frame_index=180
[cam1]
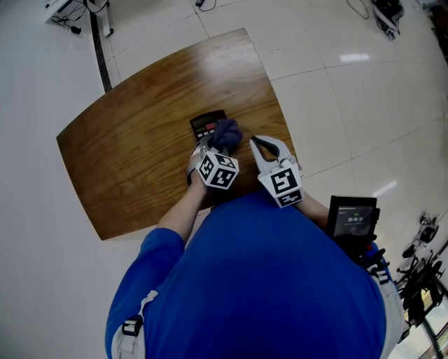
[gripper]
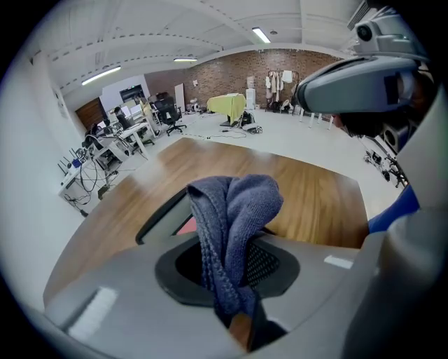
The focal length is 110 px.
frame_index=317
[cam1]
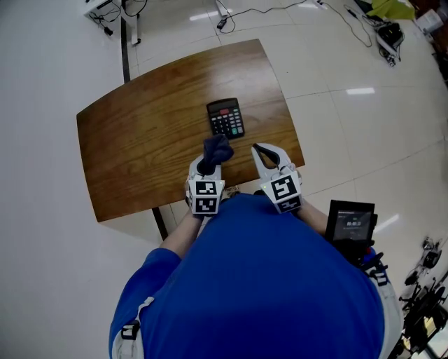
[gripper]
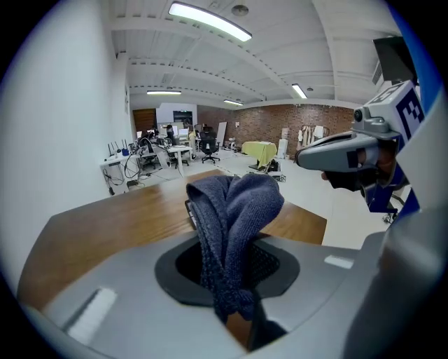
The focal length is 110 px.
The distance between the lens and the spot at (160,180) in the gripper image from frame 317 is 213.3 cm.
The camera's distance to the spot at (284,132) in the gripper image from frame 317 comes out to 405.9 cm.
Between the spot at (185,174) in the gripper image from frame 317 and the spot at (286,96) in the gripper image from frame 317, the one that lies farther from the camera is the spot at (286,96) in the gripper image from frame 317.
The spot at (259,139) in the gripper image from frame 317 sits 502.2 cm from the camera.
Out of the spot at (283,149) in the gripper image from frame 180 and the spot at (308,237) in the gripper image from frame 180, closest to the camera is the spot at (308,237) in the gripper image from frame 180.
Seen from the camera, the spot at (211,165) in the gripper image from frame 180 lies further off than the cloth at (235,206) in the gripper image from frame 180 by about 16.7 cm.
